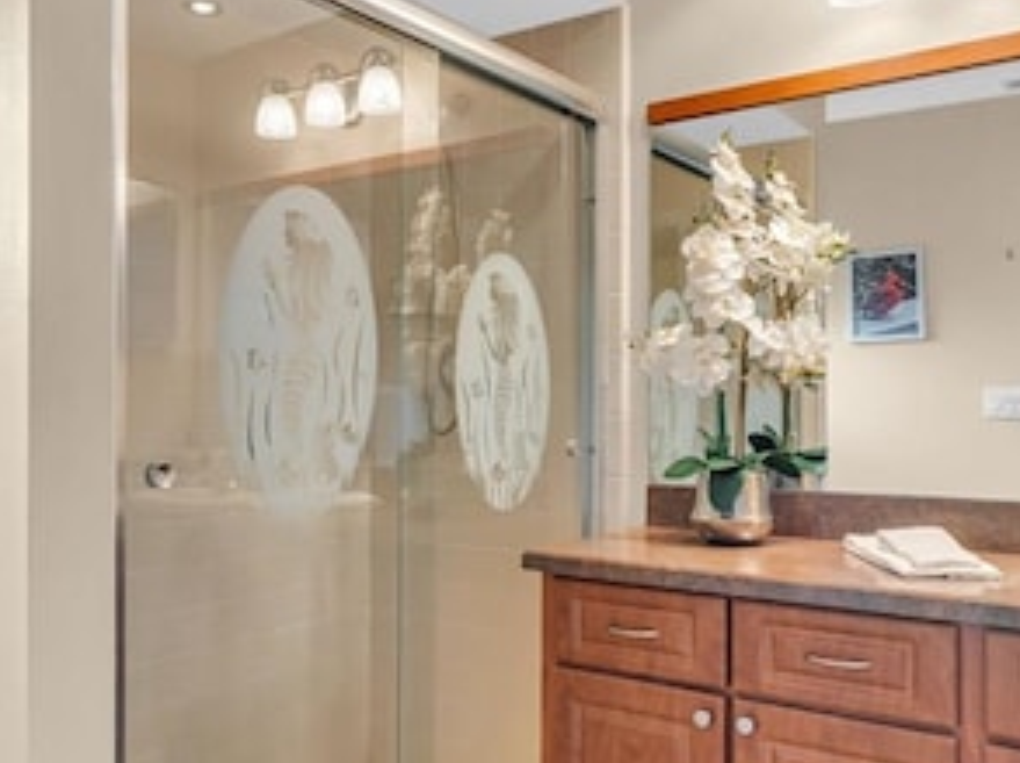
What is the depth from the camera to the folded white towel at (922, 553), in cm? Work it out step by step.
Edge pixels: (852, 558), (993, 563)
Actual span across the view ~ 26.7 cm
Apparent span = sqrt((993 - 852)**2 + (563 - 558)**2) = 141 px
Focal length ~ 1060 px
Distance = focal length * actual span / apparent span = 1060 * 26.7 / 141 = 200.7 cm
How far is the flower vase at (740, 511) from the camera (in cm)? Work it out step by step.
Edge pixels: (689, 517), (773, 517)
Actual span across the view ~ 19.0 cm
Apparent span = 773 - 689 = 84 px
Distance = focal length * actual span / apparent span = 1060 * 19.0 / 84 = 239.8 cm
